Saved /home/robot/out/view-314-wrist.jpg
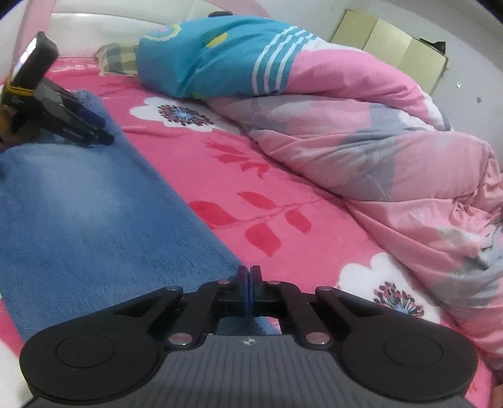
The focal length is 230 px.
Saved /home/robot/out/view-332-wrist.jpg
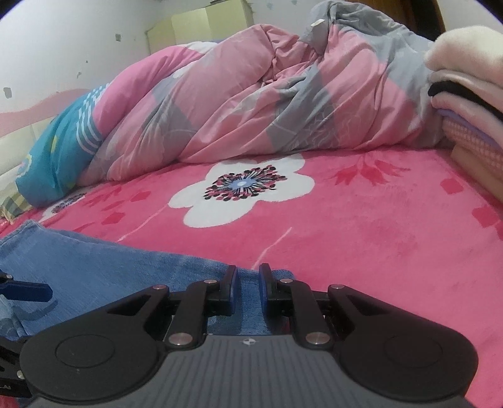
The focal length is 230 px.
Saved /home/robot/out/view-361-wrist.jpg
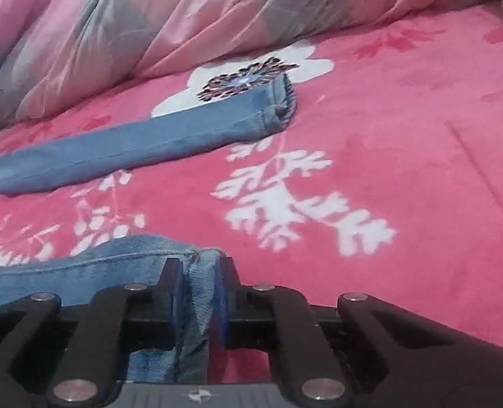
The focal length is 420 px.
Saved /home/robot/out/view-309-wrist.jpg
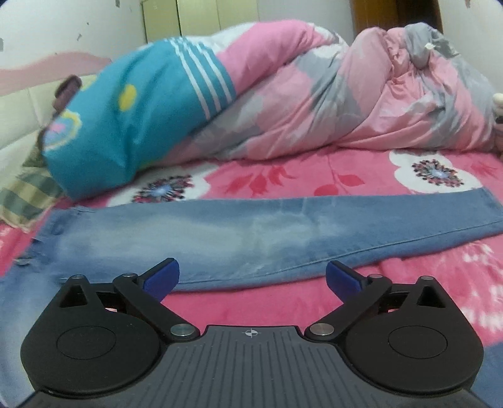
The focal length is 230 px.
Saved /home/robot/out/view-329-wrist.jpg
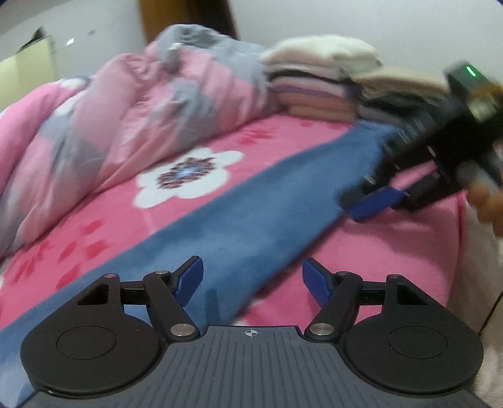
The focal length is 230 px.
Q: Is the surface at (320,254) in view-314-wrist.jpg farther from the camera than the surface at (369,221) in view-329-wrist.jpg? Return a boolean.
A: True
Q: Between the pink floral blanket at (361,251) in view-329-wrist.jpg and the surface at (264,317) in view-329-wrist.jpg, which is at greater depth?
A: The pink floral blanket at (361,251) in view-329-wrist.jpg
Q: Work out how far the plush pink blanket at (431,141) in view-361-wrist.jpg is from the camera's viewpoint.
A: 253 mm
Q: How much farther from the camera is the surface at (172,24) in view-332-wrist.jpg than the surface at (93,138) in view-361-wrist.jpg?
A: 1141 mm
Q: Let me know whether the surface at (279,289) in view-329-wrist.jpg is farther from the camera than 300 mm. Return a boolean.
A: False
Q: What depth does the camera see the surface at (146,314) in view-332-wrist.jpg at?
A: 67 mm
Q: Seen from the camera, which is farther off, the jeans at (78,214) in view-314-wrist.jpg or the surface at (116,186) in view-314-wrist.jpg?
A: The surface at (116,186) in view-314-wrist.jpg
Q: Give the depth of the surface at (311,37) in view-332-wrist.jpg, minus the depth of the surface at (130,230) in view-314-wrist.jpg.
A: 254 mm
